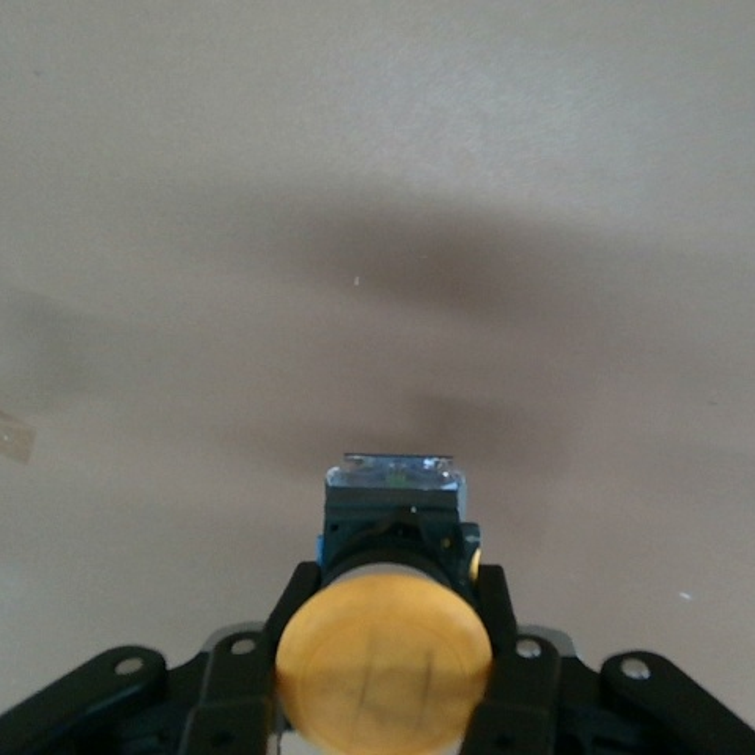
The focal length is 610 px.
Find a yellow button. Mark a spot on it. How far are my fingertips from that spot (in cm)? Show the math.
Where the fingertips would meet: at (404, 601), depth ≈ 16.4 cm
Yellow button: at (383, 656), depth ≈ 10.9 cm
Forward = object depth - fingertip depth = 10.9 - 16.4 = -5.5 cm
Right of the fingertips ≈ 0.0 cm
Down from the fingertips ≈ -1.0 cm
Total distance = √(forward² + right² + down²) = √((-5.5)² + 0.0² + (-1.0)²) = 5.6 cm
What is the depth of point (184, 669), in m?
0.118
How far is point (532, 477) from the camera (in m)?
0.290
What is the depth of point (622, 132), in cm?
24.3
